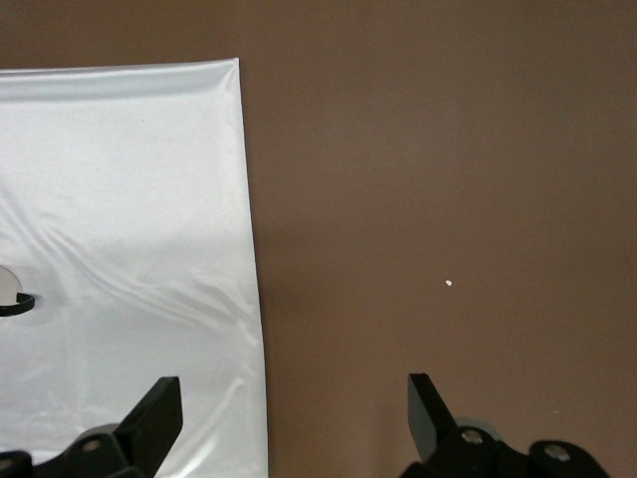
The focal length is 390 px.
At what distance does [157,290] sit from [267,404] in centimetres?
25.5

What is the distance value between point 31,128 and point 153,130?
0.589 ft

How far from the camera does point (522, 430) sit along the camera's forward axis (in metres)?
0.643

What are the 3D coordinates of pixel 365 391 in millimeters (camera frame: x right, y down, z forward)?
(73, 247, 628)

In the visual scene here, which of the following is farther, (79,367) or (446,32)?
(79,367)

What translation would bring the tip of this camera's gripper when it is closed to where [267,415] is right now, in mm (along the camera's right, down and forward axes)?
(-77, 228, 467)

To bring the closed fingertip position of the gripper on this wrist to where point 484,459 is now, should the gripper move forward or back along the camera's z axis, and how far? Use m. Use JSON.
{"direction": "back", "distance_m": 0.069}

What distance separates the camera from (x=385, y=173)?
582mm

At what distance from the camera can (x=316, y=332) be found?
613 mm

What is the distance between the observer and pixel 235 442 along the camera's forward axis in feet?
2.074

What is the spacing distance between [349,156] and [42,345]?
567 millimetres

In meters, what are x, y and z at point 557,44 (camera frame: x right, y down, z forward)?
(0.349, -0.289, 0.561)

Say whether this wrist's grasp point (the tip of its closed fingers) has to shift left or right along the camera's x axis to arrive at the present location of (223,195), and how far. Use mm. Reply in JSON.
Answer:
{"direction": "left", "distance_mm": 136}

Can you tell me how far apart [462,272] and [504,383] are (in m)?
0.205

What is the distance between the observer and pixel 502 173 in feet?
1.920

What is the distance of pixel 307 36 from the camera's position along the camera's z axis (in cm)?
55.4

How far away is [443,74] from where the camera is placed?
56.5cm

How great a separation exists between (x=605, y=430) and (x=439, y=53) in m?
0.676

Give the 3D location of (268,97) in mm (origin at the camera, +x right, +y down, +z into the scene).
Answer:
(-77, -211, 564)

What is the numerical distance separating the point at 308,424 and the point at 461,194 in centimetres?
44.5

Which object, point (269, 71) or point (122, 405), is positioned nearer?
point (269, 71)

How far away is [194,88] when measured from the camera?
0.559 metres

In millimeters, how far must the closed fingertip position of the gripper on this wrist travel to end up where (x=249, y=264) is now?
443

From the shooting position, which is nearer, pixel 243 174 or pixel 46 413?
pixel 243 174

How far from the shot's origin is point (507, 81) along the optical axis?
567 millimetres
